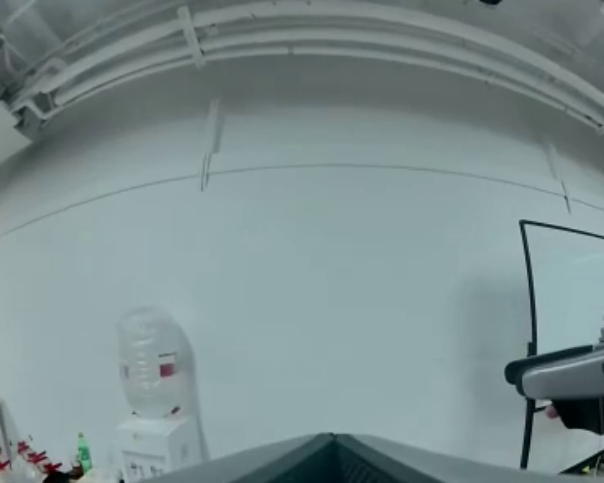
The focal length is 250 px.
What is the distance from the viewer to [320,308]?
1.14 metres

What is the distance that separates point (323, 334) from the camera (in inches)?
43.35

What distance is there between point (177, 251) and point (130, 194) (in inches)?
22.61

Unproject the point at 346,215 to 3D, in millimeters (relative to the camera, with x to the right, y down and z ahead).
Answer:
(226, -140, 1297)

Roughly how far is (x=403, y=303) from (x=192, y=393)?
3.817ft

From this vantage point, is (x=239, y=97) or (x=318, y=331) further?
(x=239, y=97)

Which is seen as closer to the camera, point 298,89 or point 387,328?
point 387,328

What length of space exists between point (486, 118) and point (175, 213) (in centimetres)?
217.9

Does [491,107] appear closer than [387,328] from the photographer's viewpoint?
No

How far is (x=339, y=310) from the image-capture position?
113.5 cm

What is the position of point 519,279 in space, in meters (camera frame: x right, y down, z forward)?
(1.261, 0.146, 1.124)

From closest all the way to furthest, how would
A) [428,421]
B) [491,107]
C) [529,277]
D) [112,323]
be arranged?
[529,277], [428,421], [112,323], [491,107]

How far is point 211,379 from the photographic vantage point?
1067mm

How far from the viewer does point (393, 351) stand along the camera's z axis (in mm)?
1049

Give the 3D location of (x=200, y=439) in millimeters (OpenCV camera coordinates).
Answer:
(-555, 961, 955)

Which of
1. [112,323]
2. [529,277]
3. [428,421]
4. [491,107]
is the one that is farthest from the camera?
[491,107]

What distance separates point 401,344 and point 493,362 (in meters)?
0.56

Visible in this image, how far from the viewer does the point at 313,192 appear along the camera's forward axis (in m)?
1.35

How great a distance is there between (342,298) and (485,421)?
106.0cm

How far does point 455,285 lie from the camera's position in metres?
1.14

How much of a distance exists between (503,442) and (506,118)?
7.514 ft

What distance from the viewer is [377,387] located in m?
0.99

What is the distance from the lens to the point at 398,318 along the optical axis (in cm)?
110.1
